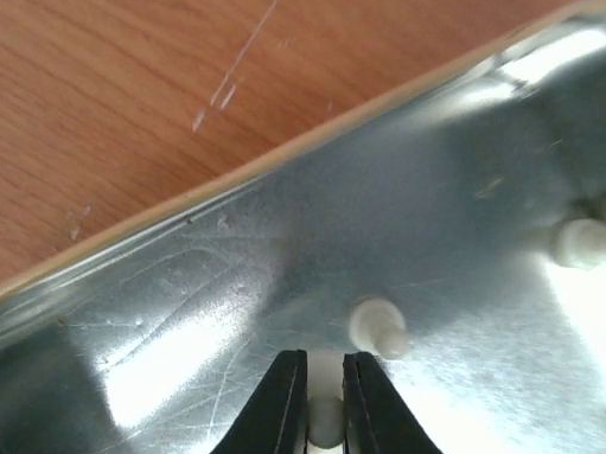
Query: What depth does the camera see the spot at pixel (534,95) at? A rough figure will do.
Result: I'd estimate 14 cm.
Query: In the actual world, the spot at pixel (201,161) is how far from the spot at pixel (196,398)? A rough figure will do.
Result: Roughly 7 cm.
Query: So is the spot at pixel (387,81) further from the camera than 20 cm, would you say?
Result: nope
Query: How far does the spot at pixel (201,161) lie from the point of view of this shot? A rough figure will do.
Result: That's 14 cm.
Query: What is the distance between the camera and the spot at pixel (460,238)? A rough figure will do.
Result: Somewhere near 14 cm.
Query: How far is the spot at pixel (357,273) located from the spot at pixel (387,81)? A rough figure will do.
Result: That's roughly 6 cm.
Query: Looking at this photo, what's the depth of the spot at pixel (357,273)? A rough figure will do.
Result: Looks like 14 cm.
